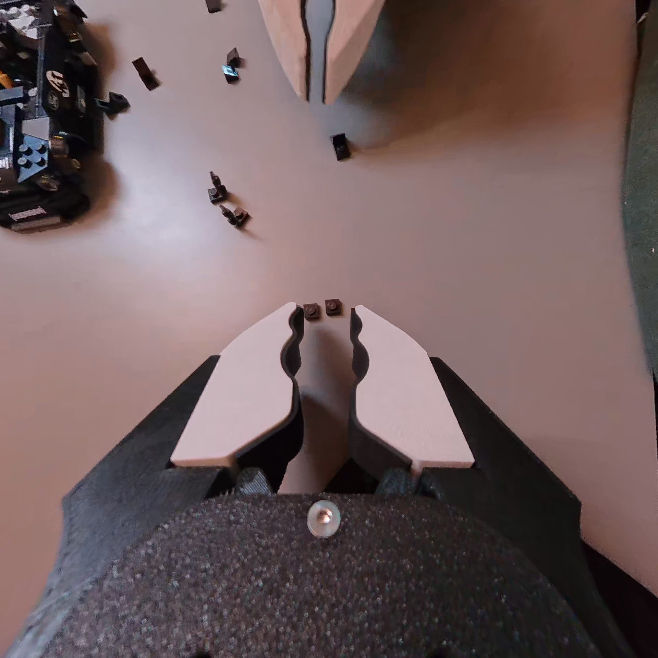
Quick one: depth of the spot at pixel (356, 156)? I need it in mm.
Approximately 170 mm.
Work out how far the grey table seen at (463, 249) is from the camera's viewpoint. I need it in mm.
Estimated at 157 mm.
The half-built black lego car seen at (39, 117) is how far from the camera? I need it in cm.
Maybe 15.7 cm.
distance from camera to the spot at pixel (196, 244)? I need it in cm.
The depth is 16.9 cm.
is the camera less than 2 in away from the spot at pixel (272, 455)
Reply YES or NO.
NO
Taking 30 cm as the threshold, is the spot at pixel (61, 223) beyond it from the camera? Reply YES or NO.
NO
